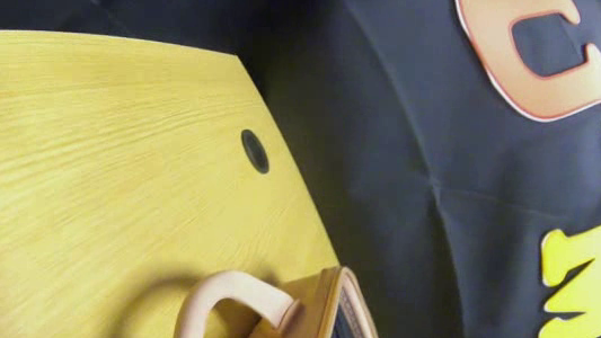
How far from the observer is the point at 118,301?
13.5cm

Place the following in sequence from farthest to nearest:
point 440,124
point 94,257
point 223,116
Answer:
point 440,124 > point 223,116 > point 94,257

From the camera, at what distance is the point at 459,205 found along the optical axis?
1.569ft

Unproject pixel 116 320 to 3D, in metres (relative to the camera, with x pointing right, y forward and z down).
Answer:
(-0.078, 0.128, 0.076)

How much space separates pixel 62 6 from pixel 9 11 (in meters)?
0.074

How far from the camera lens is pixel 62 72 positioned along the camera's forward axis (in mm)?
158

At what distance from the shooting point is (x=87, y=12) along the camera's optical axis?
0.402 meters

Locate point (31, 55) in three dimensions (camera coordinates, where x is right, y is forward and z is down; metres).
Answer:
(-0.131, 0.139, -0.075)

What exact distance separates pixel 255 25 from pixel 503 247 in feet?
1.646

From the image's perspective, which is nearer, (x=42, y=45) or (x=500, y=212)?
(x=42, y=45)

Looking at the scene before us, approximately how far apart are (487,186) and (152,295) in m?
0.465

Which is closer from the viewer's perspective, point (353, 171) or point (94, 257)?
point (94, 257)

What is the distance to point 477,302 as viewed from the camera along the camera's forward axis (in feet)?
1.662

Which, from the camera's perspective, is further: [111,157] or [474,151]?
[474,151]

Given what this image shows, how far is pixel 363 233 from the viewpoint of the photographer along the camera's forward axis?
51.3 cm

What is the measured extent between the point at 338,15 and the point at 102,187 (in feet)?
1.295

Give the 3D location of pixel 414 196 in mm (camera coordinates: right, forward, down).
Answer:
(162, 485, 38)

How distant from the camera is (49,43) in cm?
15.5

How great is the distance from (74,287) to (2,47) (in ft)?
0.460

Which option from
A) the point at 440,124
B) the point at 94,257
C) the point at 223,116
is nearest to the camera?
the point at 94,257

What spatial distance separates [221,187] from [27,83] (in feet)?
0.559

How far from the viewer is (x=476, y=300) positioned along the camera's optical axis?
506 mm

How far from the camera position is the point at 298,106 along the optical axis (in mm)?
476
